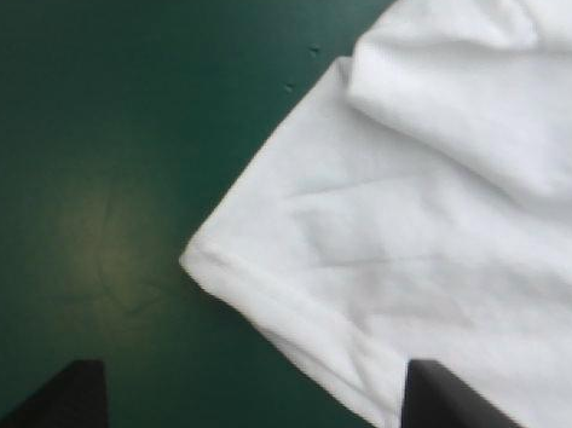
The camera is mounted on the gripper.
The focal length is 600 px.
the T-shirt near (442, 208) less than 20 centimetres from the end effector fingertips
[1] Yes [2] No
1

